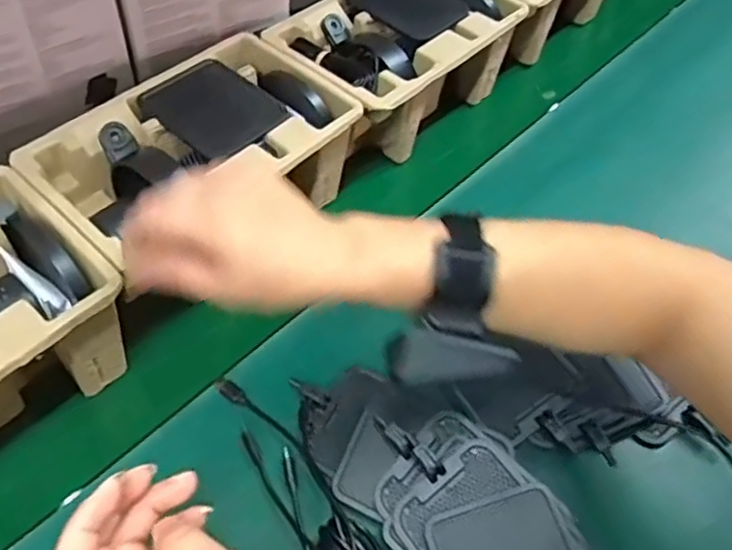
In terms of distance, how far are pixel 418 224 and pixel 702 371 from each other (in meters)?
0.163

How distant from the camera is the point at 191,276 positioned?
0.362m

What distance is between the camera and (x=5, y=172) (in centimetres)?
44.1

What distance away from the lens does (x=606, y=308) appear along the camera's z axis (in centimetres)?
36.6

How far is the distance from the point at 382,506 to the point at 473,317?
135 millimetres

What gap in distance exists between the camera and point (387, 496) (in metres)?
0.429

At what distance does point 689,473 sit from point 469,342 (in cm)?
19.9

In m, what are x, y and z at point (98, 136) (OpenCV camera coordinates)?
(-0.199, -0.103, 0.474)

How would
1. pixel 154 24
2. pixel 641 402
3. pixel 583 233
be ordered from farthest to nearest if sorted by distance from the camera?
1. pixel 154 24
2. pixel 641 402
3. pixel 583 233

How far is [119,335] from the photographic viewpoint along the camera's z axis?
0.447 meters

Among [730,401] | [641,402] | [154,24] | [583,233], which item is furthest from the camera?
[154,24]

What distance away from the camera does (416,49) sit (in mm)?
564

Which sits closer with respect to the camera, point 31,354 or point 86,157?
point 31,354

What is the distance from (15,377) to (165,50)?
28.5cm

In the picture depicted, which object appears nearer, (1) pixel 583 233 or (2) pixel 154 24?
(1) pixel 583 233

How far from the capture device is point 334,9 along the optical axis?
59.1 cm

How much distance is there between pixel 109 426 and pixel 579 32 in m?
0.694

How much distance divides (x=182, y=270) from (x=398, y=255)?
119mm

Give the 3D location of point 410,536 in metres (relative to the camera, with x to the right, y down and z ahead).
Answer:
(0.025, 0.150, 0.411)

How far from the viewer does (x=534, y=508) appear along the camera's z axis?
0.415 metres

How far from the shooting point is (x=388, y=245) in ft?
1.219

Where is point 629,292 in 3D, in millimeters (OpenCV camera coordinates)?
(139, 7, 359)

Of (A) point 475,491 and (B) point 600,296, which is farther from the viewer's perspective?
(A) point 475,491
